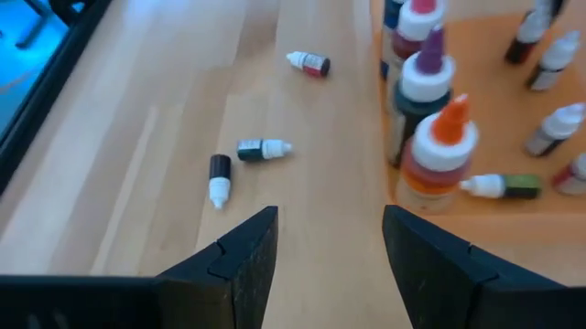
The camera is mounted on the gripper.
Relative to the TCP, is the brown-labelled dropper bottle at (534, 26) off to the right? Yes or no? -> Yes
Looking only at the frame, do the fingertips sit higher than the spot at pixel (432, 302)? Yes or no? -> Yes
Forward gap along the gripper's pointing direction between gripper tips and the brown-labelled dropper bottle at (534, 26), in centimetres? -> ~17.3 centimetres
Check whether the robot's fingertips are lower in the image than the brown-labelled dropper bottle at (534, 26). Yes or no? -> Yes
